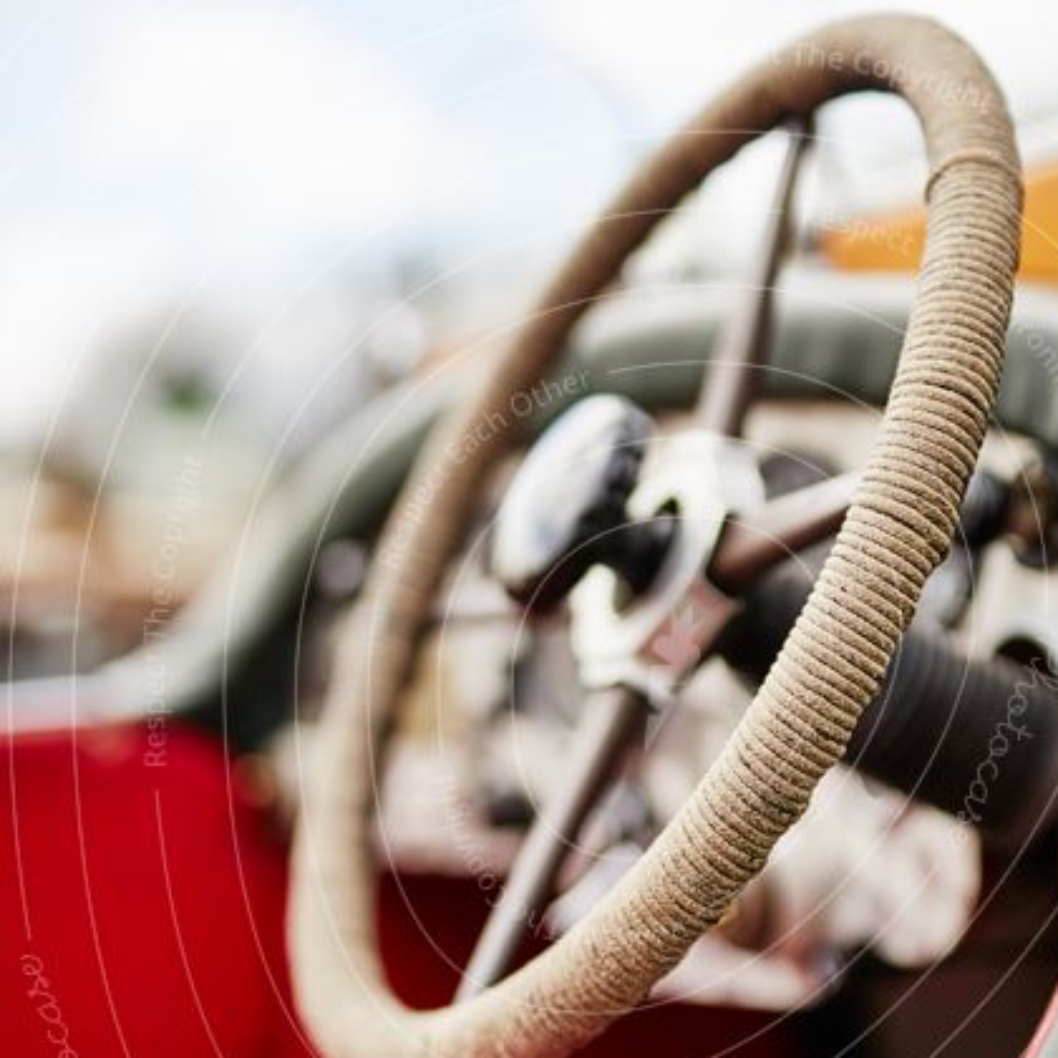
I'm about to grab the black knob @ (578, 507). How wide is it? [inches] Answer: Around 3.1 inches across.
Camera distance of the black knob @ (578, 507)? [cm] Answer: Estimated at 106.7 centimetres.
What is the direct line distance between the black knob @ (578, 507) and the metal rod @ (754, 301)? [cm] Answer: About 17.9 centimetres apart.
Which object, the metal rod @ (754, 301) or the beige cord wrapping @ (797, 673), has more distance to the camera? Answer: It's the metal rod.
